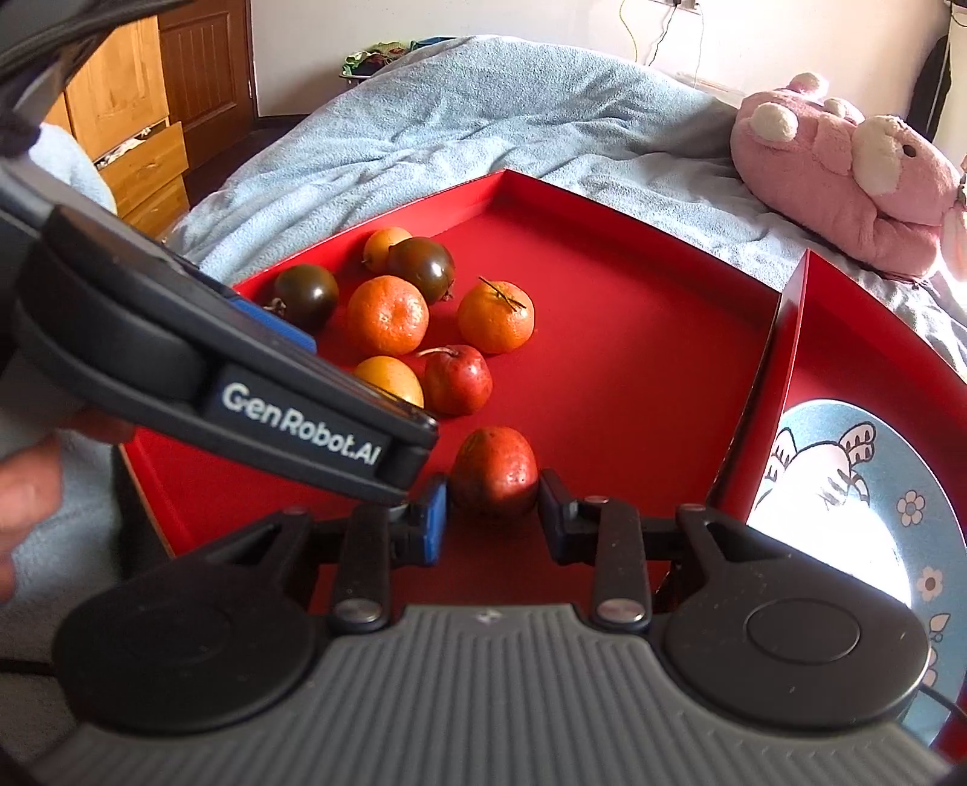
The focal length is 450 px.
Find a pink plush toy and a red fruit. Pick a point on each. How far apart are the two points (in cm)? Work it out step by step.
Pink plush toy: pixel (846, 181), depth ≈ 40.4 cm
Red fruit: pixel (495, 471), depth ≈ 13.4 cm
Difference in the image plane ≈ 53.4 cm
Depth difference = 40.4 − 13.4 = 27.0 cm
Distance = √(difference in the image plane² + depth difference²) = √(53.4² + 27.0²) = 59.8 cm
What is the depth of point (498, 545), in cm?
16.8
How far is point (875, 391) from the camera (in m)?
0.246
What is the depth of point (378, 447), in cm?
8.2
